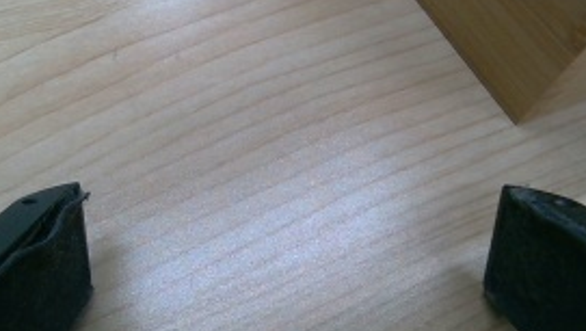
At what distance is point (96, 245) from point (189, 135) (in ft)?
0.12

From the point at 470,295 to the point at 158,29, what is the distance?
0.10 m

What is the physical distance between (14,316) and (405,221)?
0.08 meters

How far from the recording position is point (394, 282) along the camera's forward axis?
103mm

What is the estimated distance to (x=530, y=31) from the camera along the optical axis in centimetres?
11.3

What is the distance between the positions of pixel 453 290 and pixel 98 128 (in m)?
0.09

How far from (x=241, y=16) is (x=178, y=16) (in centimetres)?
1.8

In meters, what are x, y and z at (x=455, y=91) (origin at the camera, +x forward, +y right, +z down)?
(0.130, 0.042, -0.019)

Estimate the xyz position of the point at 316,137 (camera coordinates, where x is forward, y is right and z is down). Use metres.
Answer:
(0.120, 0.006, -0.007)

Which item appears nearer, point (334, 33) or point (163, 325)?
point (163, 325)

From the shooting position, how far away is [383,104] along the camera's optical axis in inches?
4.97

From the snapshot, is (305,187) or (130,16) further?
(130,16)

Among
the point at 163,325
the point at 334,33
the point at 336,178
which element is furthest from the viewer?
the point at 334,33

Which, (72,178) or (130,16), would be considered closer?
(72,178)

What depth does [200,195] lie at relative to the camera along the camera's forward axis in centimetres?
10.9

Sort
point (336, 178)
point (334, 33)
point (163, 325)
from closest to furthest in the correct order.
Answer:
point (163, 325) → point (336, 178) → point (334, 33)

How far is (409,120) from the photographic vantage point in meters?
0.12

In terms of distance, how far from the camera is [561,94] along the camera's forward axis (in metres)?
0.12

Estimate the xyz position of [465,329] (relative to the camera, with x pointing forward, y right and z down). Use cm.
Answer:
(9.9, 3.6, 3.4)

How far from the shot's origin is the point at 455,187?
11.6 centimetres

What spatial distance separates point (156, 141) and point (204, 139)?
0.47 inches

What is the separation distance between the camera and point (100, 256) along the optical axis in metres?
0.10

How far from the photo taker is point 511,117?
4.99 inches
